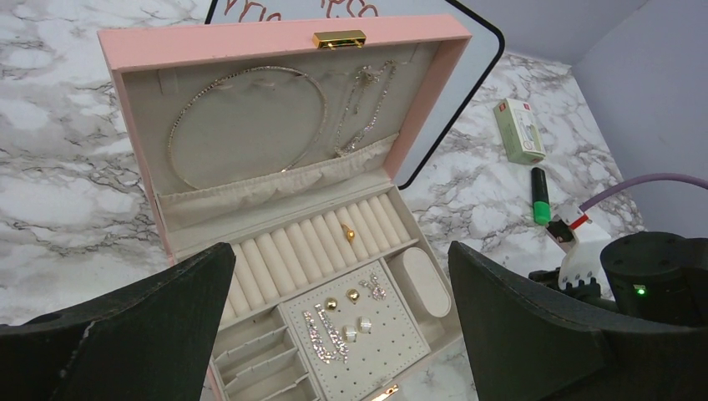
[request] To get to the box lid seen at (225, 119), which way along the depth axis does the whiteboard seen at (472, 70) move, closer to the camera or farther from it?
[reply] closer
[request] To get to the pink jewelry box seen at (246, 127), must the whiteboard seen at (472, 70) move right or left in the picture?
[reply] left
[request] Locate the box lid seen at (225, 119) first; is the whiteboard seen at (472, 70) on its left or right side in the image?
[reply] right
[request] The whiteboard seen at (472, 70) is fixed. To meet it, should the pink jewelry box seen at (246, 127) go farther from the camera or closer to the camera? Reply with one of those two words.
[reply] farther
